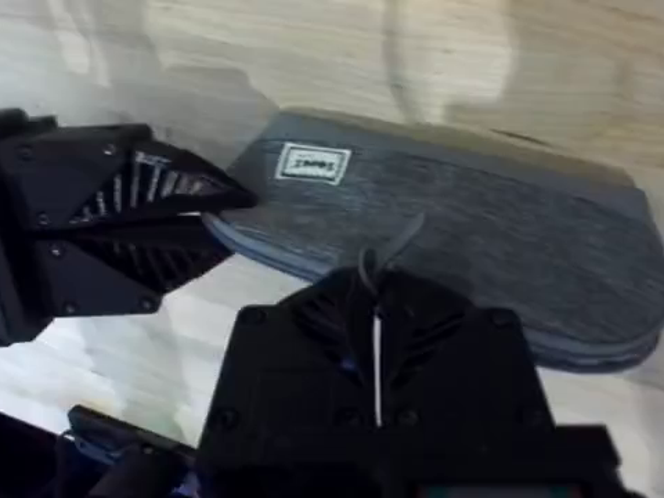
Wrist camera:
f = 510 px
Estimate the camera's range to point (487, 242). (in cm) 22.1 cm
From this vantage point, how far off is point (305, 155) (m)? 0.261 m
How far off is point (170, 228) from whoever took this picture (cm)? 25.3 cm
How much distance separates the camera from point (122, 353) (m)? 0.477 m
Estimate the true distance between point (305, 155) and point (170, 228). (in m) 0.075 m
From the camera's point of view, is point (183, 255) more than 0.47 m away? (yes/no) No
